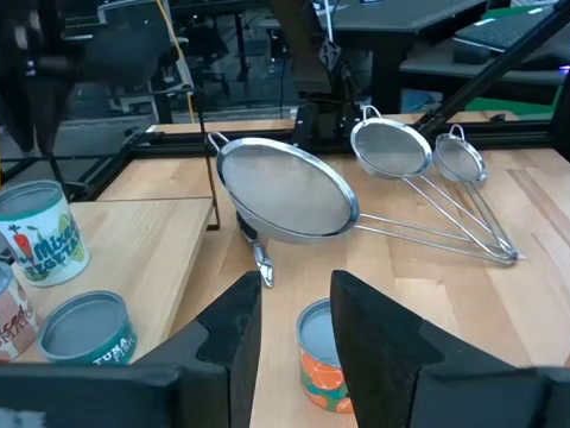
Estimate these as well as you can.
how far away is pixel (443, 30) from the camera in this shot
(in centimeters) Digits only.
96.3
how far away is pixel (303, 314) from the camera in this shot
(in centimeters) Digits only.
29.5
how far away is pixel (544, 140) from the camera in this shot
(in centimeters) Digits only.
63.5
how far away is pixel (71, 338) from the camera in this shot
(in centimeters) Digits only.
26.7
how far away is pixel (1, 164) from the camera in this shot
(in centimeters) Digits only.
270.5
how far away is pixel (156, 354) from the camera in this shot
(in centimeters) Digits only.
5.9
